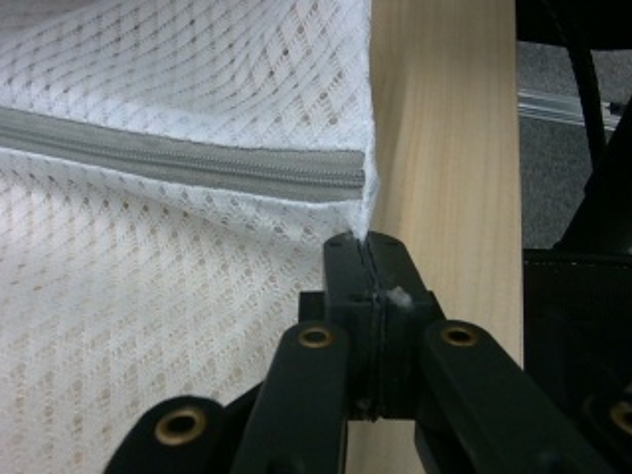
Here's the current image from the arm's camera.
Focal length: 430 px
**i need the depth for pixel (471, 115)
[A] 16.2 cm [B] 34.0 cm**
[A] 16.2 cm

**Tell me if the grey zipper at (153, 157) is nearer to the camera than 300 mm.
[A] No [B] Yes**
[B] Yes

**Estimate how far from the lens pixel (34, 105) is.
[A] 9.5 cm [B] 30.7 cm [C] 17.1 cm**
[C] 17.1 cm

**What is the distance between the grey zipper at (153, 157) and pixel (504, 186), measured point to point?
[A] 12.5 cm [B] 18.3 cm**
[A] 12.5 cm

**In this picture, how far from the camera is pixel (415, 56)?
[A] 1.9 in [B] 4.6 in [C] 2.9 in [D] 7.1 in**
[D] 7.1 in

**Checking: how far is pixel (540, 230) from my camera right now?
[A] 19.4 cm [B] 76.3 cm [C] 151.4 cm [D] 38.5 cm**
[B] 76.3 cm

